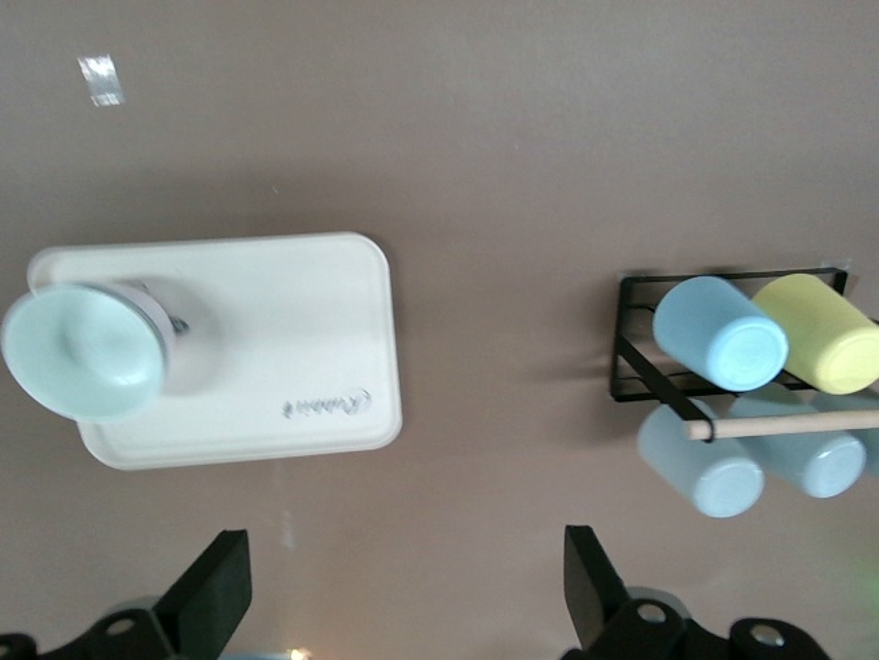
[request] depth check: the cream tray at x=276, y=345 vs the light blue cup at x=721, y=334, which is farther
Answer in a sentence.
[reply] The cream tray sits farther back.
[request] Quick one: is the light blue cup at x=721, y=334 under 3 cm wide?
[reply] no
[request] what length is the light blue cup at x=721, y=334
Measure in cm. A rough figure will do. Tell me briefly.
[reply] Around 10 cm long.
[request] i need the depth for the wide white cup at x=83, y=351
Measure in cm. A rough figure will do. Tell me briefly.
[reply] Close to 47 cm.
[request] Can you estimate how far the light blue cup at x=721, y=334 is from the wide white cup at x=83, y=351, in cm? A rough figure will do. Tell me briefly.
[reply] 53 cm
